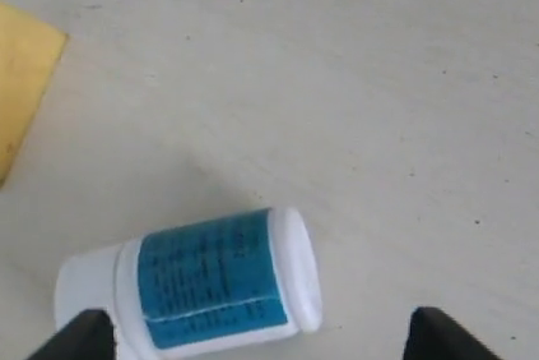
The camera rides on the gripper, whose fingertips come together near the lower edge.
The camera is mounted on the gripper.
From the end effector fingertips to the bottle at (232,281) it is five centimetres.
